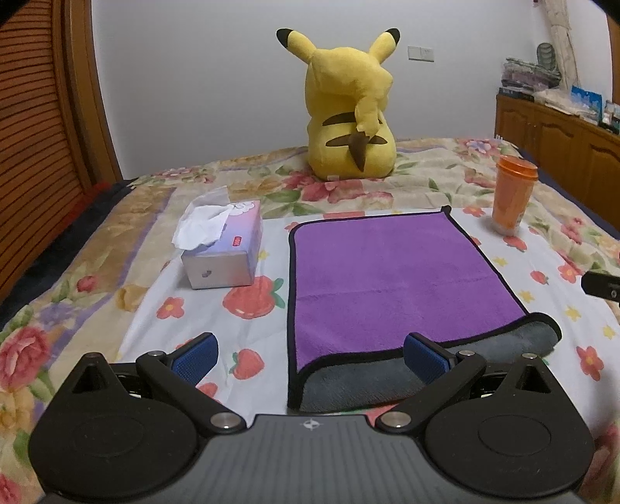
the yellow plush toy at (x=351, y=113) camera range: 0.624 m
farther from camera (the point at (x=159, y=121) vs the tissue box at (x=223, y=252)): the point at (x=159, y=121)
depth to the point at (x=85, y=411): 0.049 m
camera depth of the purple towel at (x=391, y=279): 0.364 m
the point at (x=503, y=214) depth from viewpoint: 0.425 m
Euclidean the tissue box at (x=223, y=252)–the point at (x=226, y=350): 0.123 m
